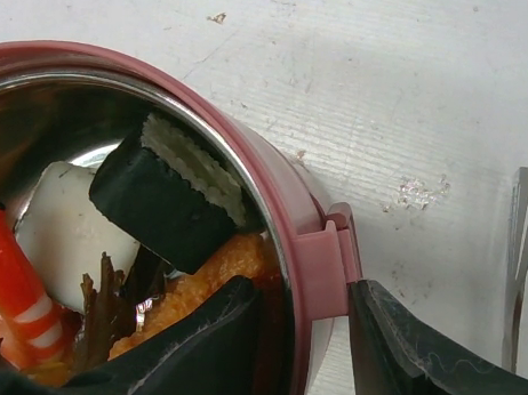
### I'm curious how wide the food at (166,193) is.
3.8 cm

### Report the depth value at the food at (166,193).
13.3 cm

